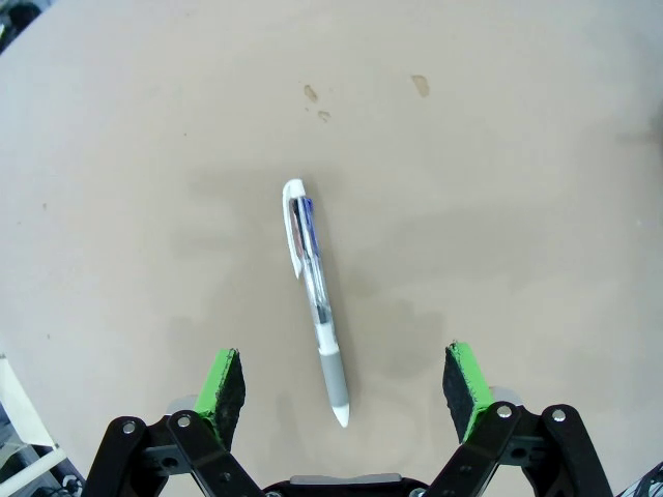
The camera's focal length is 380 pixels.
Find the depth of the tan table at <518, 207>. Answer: Approx. 7.3in
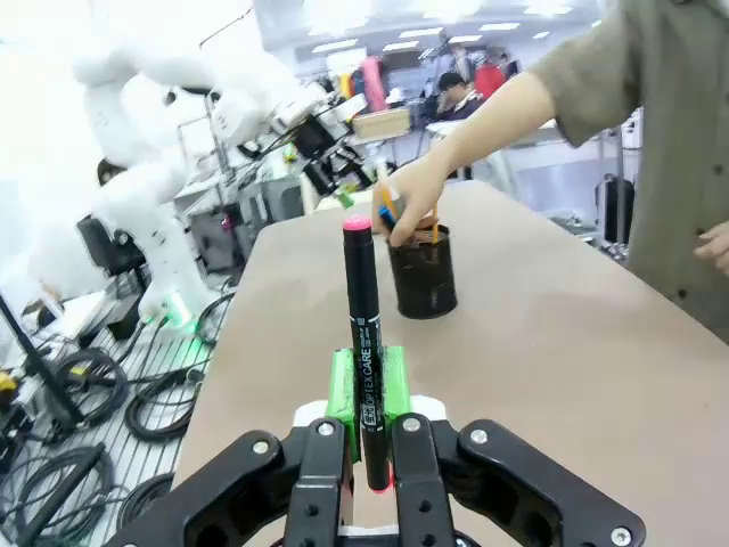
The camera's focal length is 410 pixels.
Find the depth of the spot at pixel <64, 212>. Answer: Approx. 92.1in
